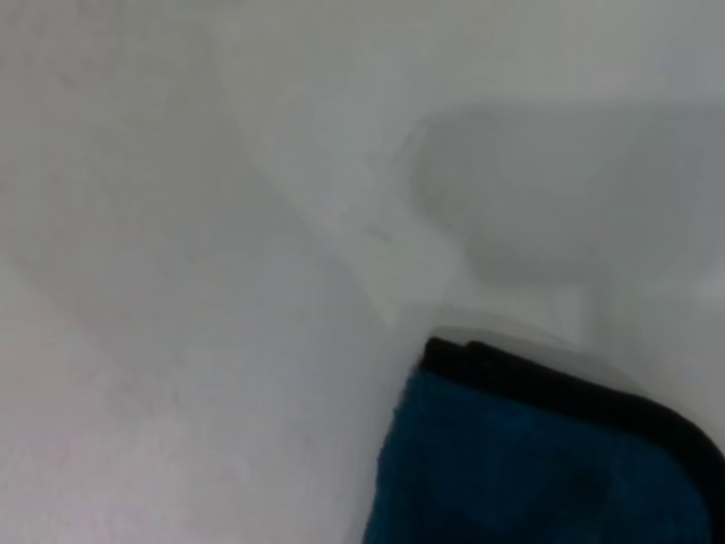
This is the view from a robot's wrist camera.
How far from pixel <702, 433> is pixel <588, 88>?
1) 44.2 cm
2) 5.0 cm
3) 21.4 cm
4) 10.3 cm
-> 4
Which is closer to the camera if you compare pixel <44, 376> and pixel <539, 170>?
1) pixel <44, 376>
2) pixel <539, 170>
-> 1
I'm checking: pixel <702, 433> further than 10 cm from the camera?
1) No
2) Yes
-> 2
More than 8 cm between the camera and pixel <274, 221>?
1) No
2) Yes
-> 2
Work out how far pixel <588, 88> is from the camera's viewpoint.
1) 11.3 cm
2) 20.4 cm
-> 2
